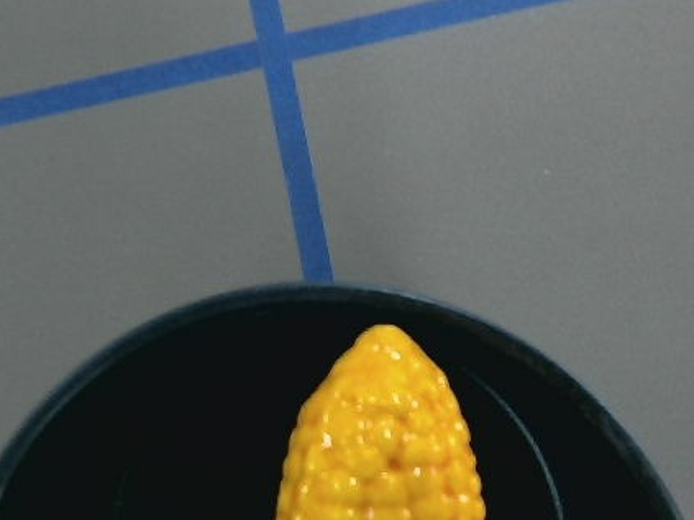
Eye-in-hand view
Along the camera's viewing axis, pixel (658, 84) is 0.262 metres out.
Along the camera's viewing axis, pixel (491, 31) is 0.265 metres out.
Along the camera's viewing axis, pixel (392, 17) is 0.266 metres out.
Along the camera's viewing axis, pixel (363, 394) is 0.157 metres out.
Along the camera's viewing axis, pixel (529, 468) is 0.238 metres out.
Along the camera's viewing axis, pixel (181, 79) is 0.266 metres out.
